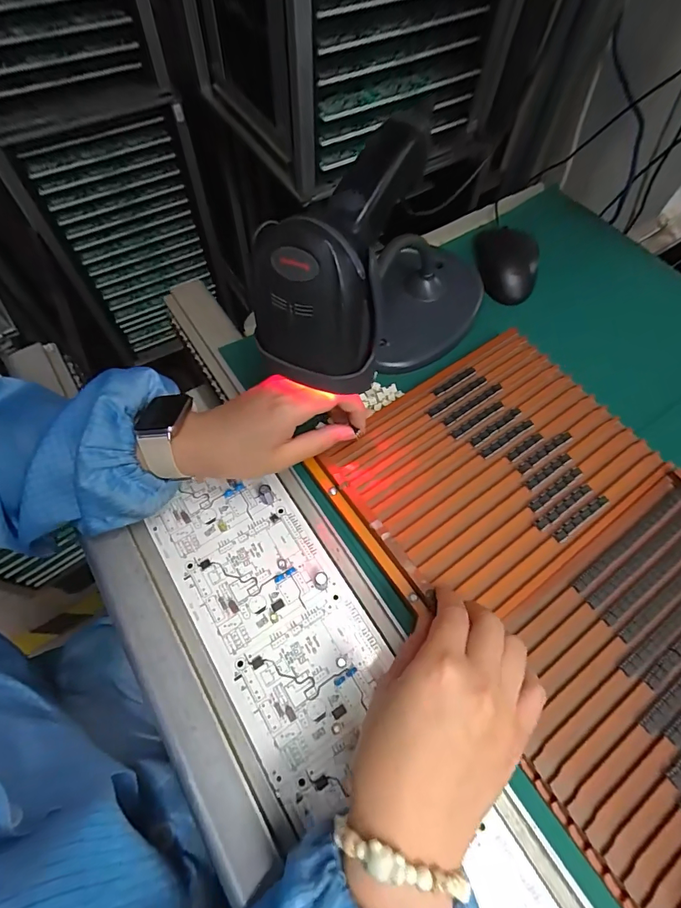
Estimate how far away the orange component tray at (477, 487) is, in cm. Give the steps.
Edge pixels: (393, 556), (583, 389)
True size ≈ 20.8 cm
Size in the image = √((583 - 393)² + (556 - 389)²) = 253 px
Focal length ≈ 430 px
Distance = focal length × true size / size in the image = 430 × 20.8 / 253 = 35.4 cm
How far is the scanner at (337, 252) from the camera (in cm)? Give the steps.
Edge pixels: (402, 112), (333, 393)
True size ≈ 17.7 cm
Size in the image = √((402 - 333)² + (393 - 112)²) = 289 px
Distance = focal length × true size / size in the image = 430 × 17.7 / 289 = 26.3 cm
